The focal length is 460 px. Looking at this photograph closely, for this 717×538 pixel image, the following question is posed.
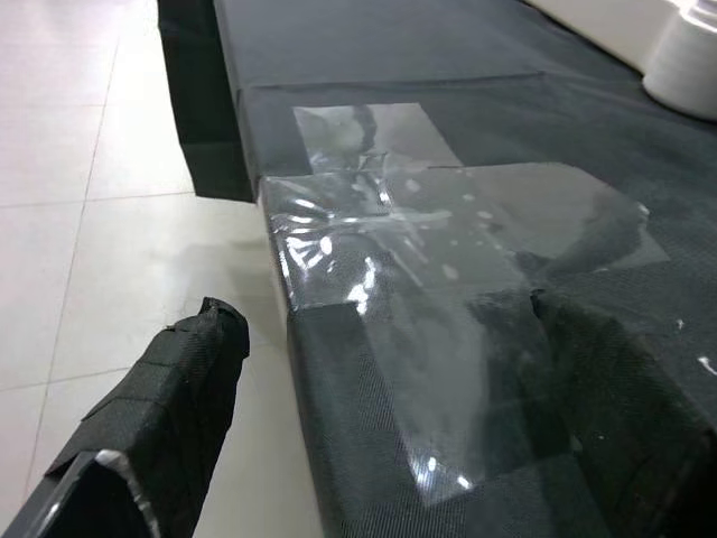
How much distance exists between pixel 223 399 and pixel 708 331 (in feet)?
0.443

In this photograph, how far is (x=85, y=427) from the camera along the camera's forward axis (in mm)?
62

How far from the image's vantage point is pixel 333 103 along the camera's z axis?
21.5 centimetres

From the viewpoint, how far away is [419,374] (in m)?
0.115

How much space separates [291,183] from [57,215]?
1.028m

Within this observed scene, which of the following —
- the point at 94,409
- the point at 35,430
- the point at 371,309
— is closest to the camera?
the point at 94,409

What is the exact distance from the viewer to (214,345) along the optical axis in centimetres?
8.4

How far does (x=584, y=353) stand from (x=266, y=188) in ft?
0.403

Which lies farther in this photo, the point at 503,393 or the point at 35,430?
the point at 35,430

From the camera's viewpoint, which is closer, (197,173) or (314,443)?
(314,443)

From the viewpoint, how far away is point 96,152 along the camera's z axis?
1135mm

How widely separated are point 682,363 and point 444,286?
0.074m

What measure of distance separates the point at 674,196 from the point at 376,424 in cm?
16.1

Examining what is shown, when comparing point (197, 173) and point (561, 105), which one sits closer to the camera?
point (561, 105)

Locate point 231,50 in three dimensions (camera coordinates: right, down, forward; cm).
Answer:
(-7.1, -12.5, 24.9)

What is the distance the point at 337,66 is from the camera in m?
0.241

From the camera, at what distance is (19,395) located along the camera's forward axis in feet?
2.395

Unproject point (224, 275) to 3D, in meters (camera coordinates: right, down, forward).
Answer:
(-0.269, 0.001, 0.910)

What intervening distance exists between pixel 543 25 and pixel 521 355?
0.295m

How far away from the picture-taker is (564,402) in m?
0.092

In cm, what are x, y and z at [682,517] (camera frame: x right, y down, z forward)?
(4.4, 3.2, 6.0)

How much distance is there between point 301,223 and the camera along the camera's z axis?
154 mm

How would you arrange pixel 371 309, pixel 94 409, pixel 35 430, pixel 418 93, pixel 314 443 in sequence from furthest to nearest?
pixel 35 430 > pixel 418 93 > pixel 371 309 > pixel 314 443 > pixel 94 409
